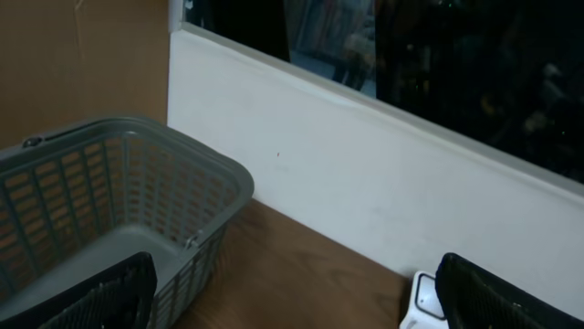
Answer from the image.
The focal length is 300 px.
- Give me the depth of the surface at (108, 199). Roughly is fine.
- 57 centimetres
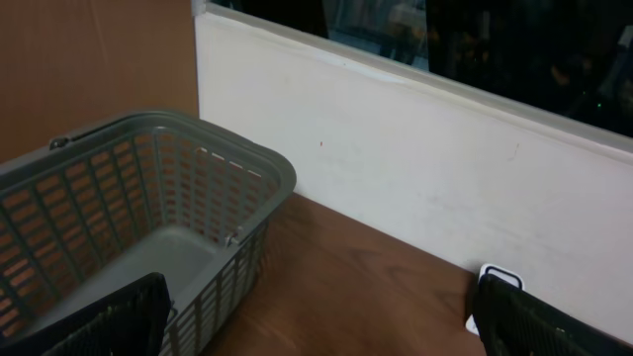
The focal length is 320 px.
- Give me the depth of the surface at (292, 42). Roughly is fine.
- 64 centimetres
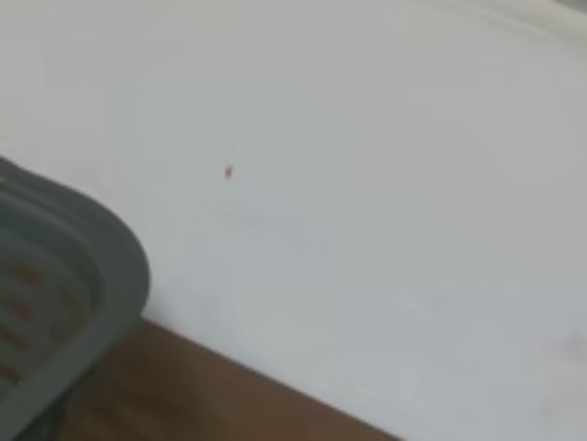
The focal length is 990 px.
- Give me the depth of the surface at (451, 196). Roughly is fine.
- 68 centimetres
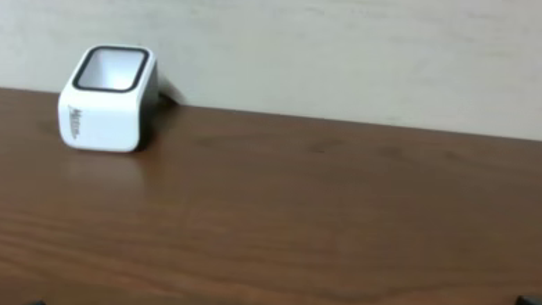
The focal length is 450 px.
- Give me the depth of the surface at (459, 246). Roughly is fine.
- 38 centimetres
